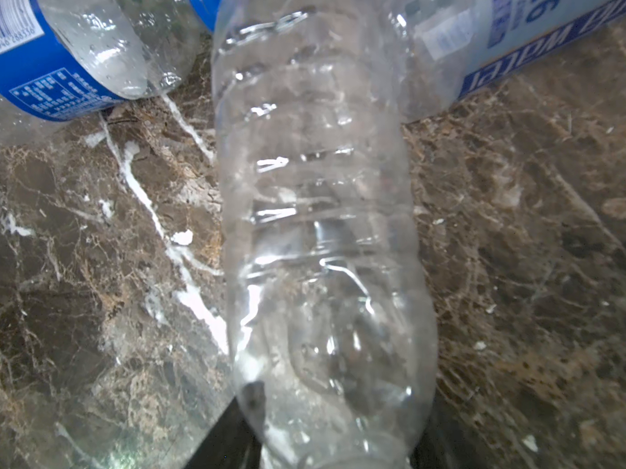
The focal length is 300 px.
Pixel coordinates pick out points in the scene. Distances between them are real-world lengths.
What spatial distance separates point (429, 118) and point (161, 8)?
0.403 ft

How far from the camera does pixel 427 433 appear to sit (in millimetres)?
69

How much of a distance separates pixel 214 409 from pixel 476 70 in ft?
0.537

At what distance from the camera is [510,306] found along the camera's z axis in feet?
0.358

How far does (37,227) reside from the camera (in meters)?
0.192

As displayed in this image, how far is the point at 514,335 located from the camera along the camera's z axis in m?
0.108

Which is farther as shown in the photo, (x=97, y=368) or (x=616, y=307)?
(x=97, y=368)

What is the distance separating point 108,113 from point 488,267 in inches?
8.44

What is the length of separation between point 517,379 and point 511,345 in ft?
0.036

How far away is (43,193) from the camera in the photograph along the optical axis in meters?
0.193

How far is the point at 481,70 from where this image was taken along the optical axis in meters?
0.089

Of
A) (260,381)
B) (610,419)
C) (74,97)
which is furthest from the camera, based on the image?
(74,97)

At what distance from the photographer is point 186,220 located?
15.8 centimetres

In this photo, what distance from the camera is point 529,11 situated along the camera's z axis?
76mm

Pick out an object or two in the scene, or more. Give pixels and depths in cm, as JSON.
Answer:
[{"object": "blue-labelled bottle", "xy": [21, 58], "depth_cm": 13.3}]

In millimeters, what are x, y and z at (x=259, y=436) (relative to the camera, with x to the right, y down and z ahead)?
(-12, 43, 71)

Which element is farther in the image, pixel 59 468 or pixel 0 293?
pixel 0 293

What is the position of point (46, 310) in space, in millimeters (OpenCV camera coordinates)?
(-148, 40, 182)
